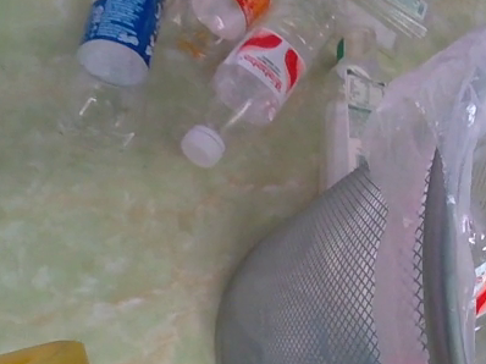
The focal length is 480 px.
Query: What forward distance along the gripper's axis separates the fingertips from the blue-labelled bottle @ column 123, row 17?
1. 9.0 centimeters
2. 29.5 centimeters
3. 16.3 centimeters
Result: 2
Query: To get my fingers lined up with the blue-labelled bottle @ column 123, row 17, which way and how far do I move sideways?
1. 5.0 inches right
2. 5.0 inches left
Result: 2
